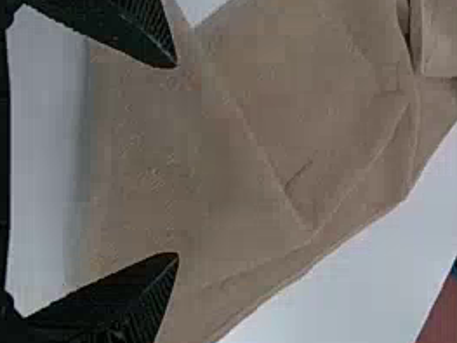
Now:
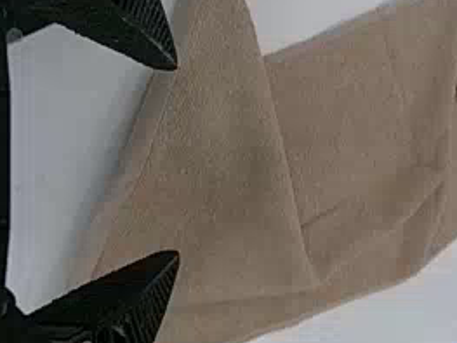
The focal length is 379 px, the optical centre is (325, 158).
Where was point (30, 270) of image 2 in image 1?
[57, 201]
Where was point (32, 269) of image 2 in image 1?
[58, 199]
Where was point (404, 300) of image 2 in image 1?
[404, 205]
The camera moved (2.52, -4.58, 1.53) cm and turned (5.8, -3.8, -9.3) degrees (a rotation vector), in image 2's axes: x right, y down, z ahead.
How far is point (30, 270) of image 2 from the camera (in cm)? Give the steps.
Match in image 1: (57, 201)
Lens distortion: small
With the camera's turn undone = (57, 201) rotated by (-5.8, 3.8, 9.3) degrees = (84, 197)
Shift in y = 197 − 270 = -73 px
Pixels from centre = 197 − 158 = 39 px
Depth = (focal length × move down − pixels from centre × move ahead) ÷ shift = (379 × (-4.58) − 39 × 1.53) ÷ (-73) = (-1735.82 − 59.67) ÷ (-73) = -1795.49 ÷ (-73) = 24.6 cm
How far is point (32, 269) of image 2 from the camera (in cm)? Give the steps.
Match in image 1: (58, 199)
Lens distortion: small
With the camera's turn undone = (58, 199) rotated by (-5.8, 3.8, 9.3) degrees = (85, 195)
Shift in y = 195 − 269 = -74 px
Pixels from centre = 195 − 158 = 37 px
Depth = (focal length × move down − pixels from centre × move ahead) ÷ shift = (379 × (-4.58) − 37 × 1.53) ÷ (-74) = (-1735.82 − 56.61) ÷ (-74) = -1792.43 ÷ (-74) = 24.2 cm
